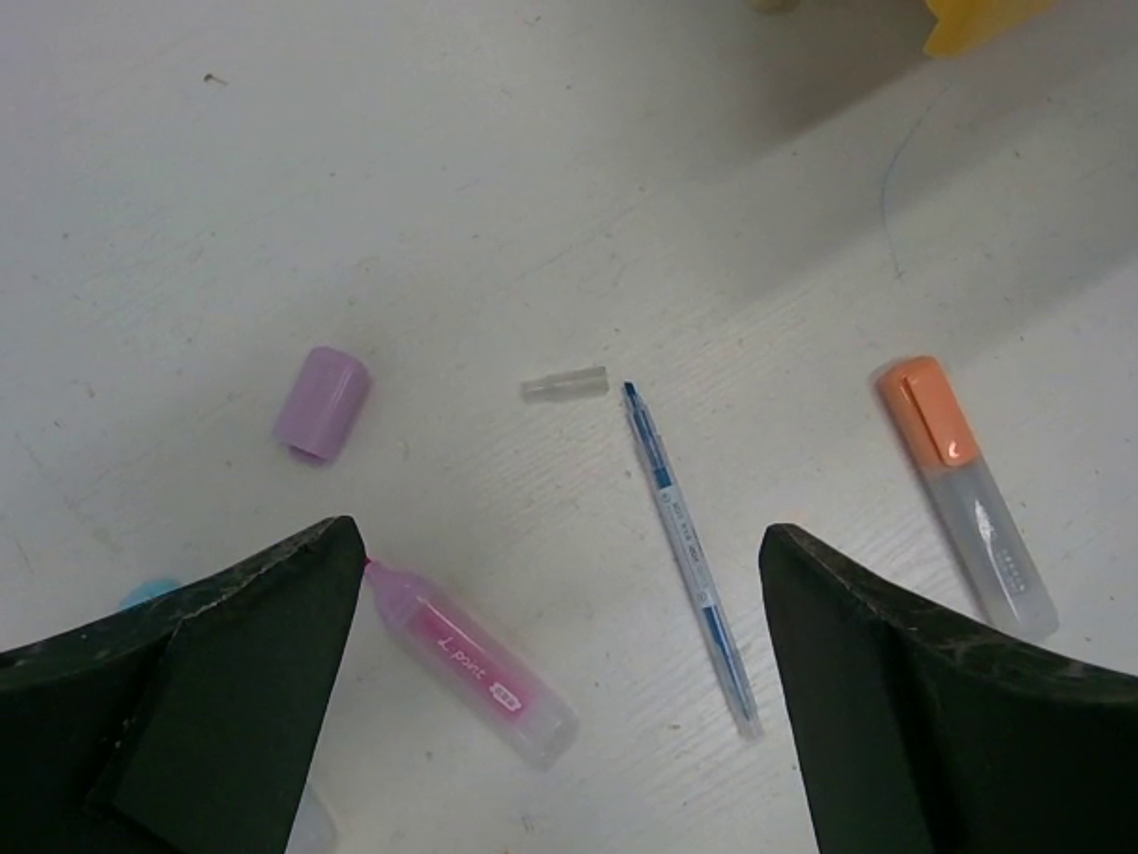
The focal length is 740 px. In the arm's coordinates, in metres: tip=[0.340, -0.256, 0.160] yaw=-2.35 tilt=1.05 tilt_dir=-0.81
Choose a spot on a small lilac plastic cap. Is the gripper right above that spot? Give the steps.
Small lilac plastic cap: pixel (322, 400)
Spot straight below the gripper: (553, 558)
Gap right in the picture: about -0.088 m
Gap up in the picture: about 0.058 m
Picture right, in the arm's axes = (cos(yaw), sin(yaw)) = (cos(-2.35), sin(-2.35)) = (-0.703, -0.711)
Picture up, in the arm's axes = (-sin(yaw), cos(yaw)) = (0.711, -0.703)
Move = gap right * picture right + gap up * picture up = -0.088 * (-0.703, -0.711) + 0.058 * (0.711, -0.703) = (0.103, 0.022) m
Goal = tip + move = (0.340, -0.256) + (0.103, 0.022) = (0.443, -0.234) m
Length of the move = sqrt(0.103^2 + 0.022^2) = 0.105 m
Lined up (within 0.02 m)? 0.105 >= 0.02, so no
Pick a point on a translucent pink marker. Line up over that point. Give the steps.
Translucent pink marker: pixel (469, 658)
Spot straight below the gripper: (553, 558)
Gap right in the picture: about -0.030 m
Gap up in the picture: about -0.037 m
Picture right, in the arm's axes = (cos(yaw), sin(yaw)) = (cos(-2.35), sin(-2.35)) = (-0.703, -0.711)
Picture up, in the arm's axes = (-sin(yaw), cos(yaw)) = (0.711, -0.703)
Move = gap right * picture right + gap up * picture up = -0.030 * (-0.703, -0.711) + (-0.037) * (0.711, -0.703) = (-0.005, 0.047) m
Goal = tip + move = (0.340, -0.256) + (-0.005, 0.047) = (0.335, -0.209) m
Length of the move = sqrt((-0.005)^2 + 0.047^2) = 0.047 m
Lined up already (within 0.02 m)? 0.047 >= 0.02, so no
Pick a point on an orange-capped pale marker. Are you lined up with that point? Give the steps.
Orange-capped pale marker: pixel (963, 490)
Spot straight below the gripper: (553, 558)
Gap right in the picture: about 0.159 m
Gap up in the picture: about 0.027 m
Picture right, in the arm's axes = (cos(yaw), sin(yaw)) = (cos(-2.35), sin(-2.35)) = (-0.703, -0.711)
Picture up, in the arm's axes = (-sin(yaw), cos(yaw)) = (0.711, -0.703)
Move = gap right * picture right + gap up * picture up = 0.159 * (-0.703, -0.711) + 0.027 * (0.711, -0.703) = (-0.093, -0.132) m
Goal = tip + move = (0.340, -0.256) + (-0.093, -0.132) = (0.247, -0.388) m
Length of the move = sqrt((-0.093)^2 + (-0.132)^2) = 0.161 m
Lined up (within 0.02 m)? 0.161 >= 0.02, so no
